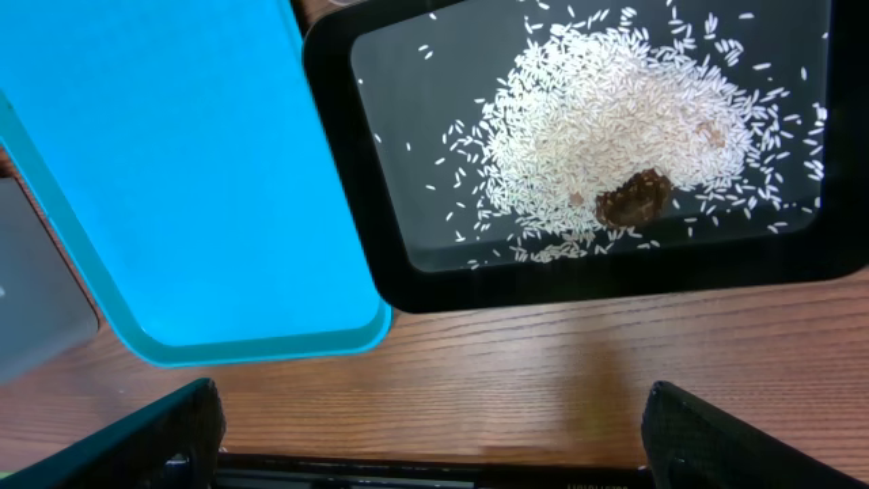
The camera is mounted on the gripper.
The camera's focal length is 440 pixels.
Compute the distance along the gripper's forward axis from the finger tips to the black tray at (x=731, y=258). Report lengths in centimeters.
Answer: Estimated 15.8 centimeters.
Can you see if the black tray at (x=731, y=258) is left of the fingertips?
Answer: no
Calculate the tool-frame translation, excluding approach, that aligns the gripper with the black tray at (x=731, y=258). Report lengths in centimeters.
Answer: It's 17.4 centimeters right and 4.3 centimeters down in the gripper's frame.
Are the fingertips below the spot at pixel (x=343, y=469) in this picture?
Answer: No.
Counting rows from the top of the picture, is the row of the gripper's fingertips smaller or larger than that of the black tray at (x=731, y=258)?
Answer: The row number is larger for the gripper's fingertips.
